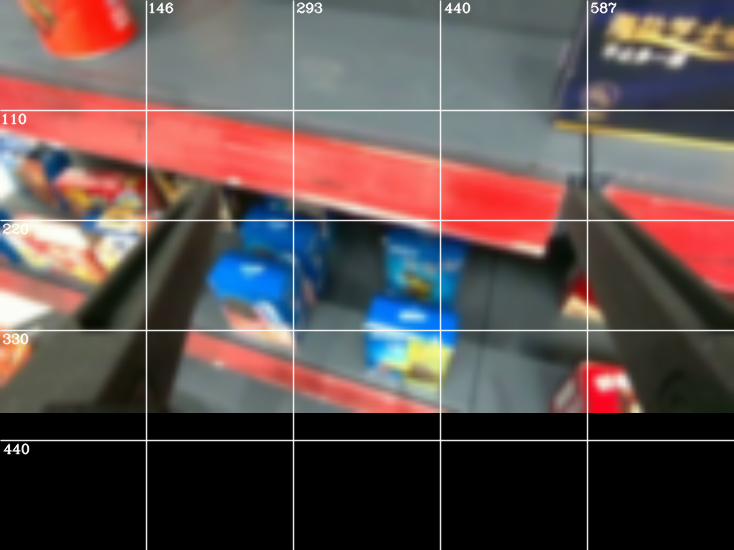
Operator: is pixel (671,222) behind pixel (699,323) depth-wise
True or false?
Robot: True
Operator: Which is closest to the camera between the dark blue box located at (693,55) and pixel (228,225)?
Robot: The dark blue box located at (693,55) is closer.
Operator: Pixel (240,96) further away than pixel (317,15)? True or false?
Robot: False
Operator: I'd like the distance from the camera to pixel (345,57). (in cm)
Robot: It's roughly 31.1 centimeters from the lens.
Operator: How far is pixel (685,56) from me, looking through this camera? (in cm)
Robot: Close to 20.5 centimeters.
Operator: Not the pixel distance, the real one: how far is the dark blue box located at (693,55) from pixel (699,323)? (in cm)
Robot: I get 17.5 centimeters.
